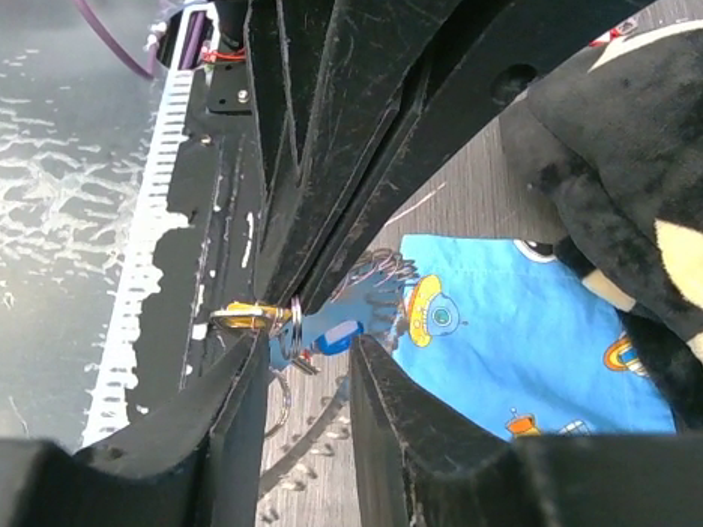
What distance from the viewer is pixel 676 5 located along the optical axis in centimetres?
54.8

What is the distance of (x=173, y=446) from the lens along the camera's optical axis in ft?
0.248

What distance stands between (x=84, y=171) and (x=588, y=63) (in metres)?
0.412

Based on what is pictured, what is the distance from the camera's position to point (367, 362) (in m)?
0.120

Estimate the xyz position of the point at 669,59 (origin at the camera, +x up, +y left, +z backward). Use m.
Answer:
(0.112, -0.174, -0.334)

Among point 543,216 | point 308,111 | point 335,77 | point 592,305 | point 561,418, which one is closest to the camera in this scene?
point 335,77

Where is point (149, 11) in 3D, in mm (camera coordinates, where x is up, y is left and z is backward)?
(260, 208, -598)

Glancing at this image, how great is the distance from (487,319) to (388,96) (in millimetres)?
335

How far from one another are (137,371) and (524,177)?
316mm

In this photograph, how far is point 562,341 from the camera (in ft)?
1.375

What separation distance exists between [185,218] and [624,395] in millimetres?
354

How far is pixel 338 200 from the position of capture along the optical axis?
132 millimetres

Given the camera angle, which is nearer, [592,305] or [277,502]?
[277,502]

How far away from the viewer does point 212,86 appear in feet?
1.780

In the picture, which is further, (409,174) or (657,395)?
(657,395)

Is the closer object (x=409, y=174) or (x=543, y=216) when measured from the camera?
(x=409, y=174)

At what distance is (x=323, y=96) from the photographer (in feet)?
0.371

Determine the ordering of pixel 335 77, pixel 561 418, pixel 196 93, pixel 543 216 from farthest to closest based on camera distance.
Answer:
pixel 196 93, pixel 543 216, pixel 561 418, pixel 335 77

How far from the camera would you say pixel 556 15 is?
0.101 meters

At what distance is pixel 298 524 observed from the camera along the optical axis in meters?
0.381

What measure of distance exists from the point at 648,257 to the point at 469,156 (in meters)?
0.187

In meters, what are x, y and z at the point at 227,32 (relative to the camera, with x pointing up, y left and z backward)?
(0.213, 0.114, -0.540)

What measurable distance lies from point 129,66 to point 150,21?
61 millimetres
